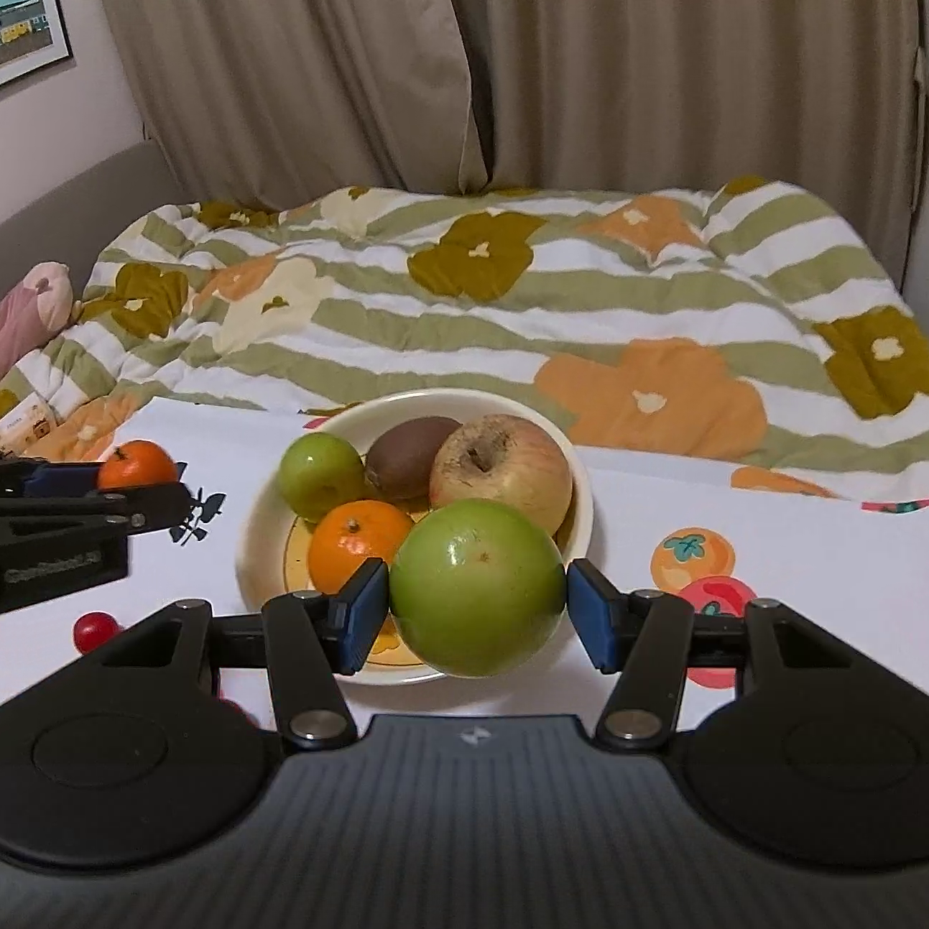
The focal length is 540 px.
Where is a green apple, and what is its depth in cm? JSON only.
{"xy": [474, 575], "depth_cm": 12.1}
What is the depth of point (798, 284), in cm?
73.8
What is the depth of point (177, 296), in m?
1.050
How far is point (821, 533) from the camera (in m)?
0.261
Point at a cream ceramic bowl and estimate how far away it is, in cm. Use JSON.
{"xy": [275, 539], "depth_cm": 30.5}
